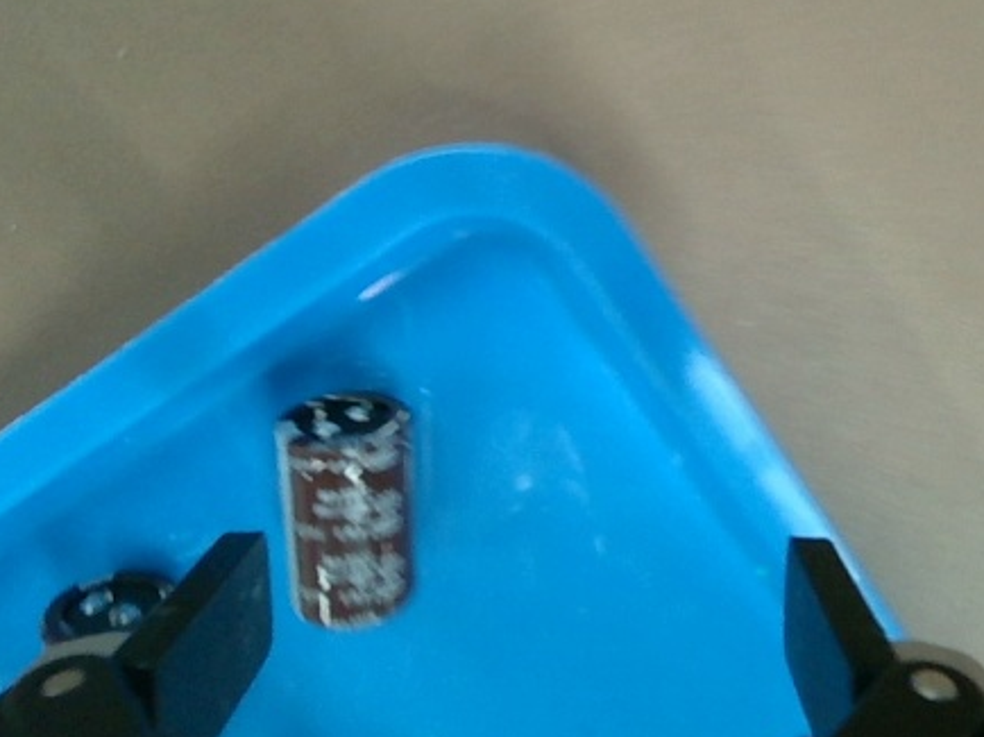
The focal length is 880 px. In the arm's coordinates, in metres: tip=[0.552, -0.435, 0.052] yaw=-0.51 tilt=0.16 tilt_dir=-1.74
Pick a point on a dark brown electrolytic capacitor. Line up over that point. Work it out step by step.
Dark brown electrolytic capacitor: pixel (350, 509)
Going straight down, the gripper lands at: (529, 445)
Gap right in the image ≈ -0.040 m
Gap up in the image ≈ -0.001 m
Image right, in the arm's axes = (cos(yaw), sin(yaw)) = (cos(-0.51), sin(-0.51)) = (0.873, -0.488)
Image up, in the arm's axes = (-sin(yaw), cos(yaw)) = (0.488, 0.873)
Move = gap right · image right + gap up · image up = -0.040 · (0.873, -0.488) + (-0.001) · (0.488, 0.873) = (-0.035, 0.019) m
New position = tip + move = (0.552, -0.435) + (-0.035, 0.019) = (0.517, -0.416) m
Distance to move = √((-0.035)² + 0.019²) = 0.040 m
Lined up before moving (within 0.02 m)? 0.040 ≥ 0.02, so no
